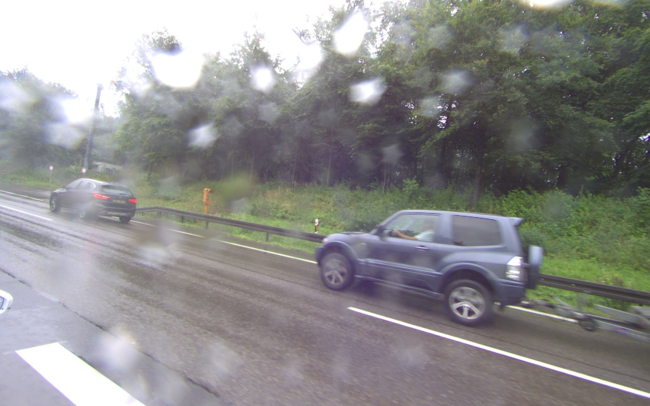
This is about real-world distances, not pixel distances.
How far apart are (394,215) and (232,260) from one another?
28.8ft

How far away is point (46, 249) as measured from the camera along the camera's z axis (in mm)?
6814

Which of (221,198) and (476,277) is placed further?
(221,198)

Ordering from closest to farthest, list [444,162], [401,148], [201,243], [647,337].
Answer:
[647,337] < [201,243] < [401,148] < [444,162]

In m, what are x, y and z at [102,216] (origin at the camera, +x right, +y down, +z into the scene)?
(-8.43, 0.14, 12.58)

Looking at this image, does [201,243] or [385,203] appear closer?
[201,243]

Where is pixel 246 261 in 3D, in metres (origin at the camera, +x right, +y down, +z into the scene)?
(-2.07, 1.23, 8.71)

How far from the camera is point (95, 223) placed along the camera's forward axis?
41.1ft

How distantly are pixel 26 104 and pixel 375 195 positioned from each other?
179 ft

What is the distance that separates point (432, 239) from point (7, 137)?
6605cm

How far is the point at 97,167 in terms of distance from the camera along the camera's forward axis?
53774mm

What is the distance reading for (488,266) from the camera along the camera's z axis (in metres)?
5.42

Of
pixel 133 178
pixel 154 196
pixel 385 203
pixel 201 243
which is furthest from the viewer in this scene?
pixel 133 178

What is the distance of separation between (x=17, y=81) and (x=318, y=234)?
7245 cm

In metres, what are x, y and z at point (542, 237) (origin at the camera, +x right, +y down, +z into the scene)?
(3.40, 0.39, 5.25)

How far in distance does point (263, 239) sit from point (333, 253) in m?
3.45

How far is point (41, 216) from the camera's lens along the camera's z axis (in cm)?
1276

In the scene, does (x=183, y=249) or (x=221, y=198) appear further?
(x=221, y=198)

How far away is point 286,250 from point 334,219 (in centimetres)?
424

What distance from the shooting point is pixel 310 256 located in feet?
40.6

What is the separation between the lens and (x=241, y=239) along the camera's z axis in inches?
570

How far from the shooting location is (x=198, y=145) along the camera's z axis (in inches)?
1156

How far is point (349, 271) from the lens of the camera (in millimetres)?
6655
